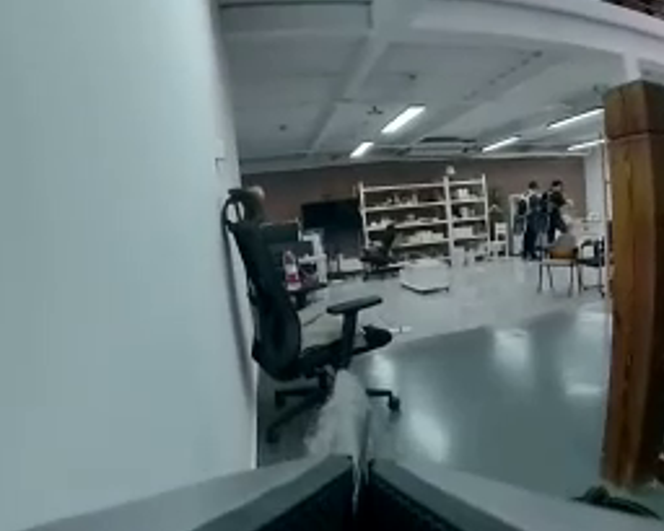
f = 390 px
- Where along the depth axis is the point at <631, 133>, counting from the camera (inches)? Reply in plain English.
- The point at <631, 133> appears at a camera distance of 34.6in.
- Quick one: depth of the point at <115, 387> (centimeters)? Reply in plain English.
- In camera coordinates, the point at <115, 387> has a depth of 40.2cm.
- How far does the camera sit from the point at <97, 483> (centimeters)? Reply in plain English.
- The point at <97, 483> appears at a camera distance of 31.0cm.
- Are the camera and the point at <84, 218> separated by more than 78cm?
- no
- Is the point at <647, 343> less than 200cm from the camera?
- yes
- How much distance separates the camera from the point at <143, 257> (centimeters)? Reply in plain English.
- The camera is separated from the point at <143, 257> by 56.5cm.
